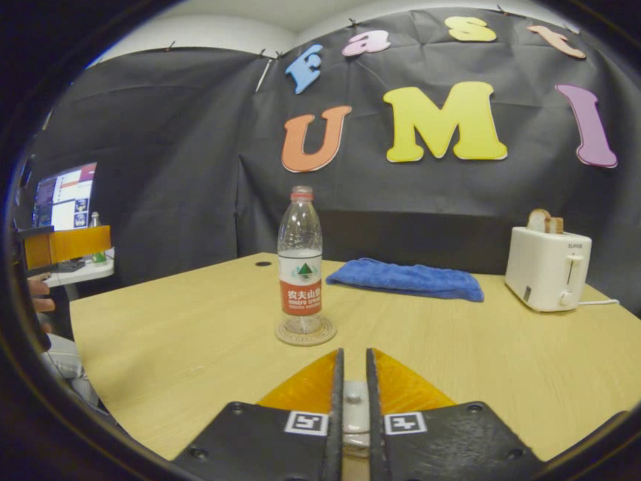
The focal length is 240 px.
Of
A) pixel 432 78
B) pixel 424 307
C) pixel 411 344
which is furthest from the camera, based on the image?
pixel 432 78

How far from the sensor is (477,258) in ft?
1.732

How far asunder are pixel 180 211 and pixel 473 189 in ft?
3.644

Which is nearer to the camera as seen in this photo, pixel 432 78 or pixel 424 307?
pixel 424 307

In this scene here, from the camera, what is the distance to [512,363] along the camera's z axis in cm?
17.2

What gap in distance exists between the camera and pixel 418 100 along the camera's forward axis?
570mm

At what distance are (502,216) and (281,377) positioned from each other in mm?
619

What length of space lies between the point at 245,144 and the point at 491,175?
3.372ft

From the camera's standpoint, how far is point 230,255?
97.5 centimetres

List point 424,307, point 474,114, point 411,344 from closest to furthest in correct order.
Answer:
1. point 411,344
2. point 424,307
3. point 474,114

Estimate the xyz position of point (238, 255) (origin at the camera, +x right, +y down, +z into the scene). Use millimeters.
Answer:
(-368, 71, 1007)

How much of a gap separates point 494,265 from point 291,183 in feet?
2.505

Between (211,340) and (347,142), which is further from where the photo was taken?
(347,142)

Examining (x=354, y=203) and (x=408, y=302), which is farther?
(x=354, y=203)

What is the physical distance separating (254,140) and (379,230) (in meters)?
0.764

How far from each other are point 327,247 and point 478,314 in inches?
21.52

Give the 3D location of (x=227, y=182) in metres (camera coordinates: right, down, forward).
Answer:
(-0.428, -0.293, 0.971)

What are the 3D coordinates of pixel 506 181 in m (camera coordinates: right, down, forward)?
(0.469, -0.181, 0.442)

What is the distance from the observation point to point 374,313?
0.374m

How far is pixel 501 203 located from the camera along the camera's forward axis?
46.1 cm

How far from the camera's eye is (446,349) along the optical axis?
0.239m

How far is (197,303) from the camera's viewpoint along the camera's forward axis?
0.413m

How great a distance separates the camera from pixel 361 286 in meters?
0.520
